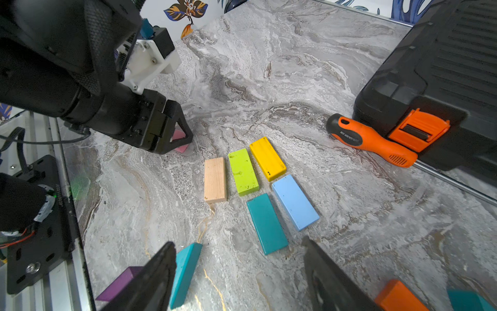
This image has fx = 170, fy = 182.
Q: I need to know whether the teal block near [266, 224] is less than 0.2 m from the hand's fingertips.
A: Yes.
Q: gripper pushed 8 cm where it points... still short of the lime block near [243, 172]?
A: Yes.
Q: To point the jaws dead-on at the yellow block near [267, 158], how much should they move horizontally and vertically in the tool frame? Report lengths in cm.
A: Go 3.7 cm right and 3.2 cm down.
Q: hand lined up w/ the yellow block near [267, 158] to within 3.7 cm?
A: No.
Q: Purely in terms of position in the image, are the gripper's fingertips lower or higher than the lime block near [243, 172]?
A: The gripper's fingertips are lower in the image.
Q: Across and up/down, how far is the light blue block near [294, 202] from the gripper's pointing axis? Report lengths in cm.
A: It's 6.5 cm right and 6.0 cm down.
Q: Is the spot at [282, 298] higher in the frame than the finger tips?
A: No.
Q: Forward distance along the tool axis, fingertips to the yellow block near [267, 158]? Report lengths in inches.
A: 6.2 in forward.
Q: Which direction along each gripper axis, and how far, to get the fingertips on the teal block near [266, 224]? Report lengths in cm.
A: It's 2.9 cm right, 7.5 cm down and 8.6 cm forward.
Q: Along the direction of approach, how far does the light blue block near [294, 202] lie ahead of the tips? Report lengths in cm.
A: 10.3 cm forward.
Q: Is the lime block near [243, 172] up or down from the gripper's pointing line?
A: In the gripper's own frame, the vertical direction toward the lime block near [243, 172] is down.
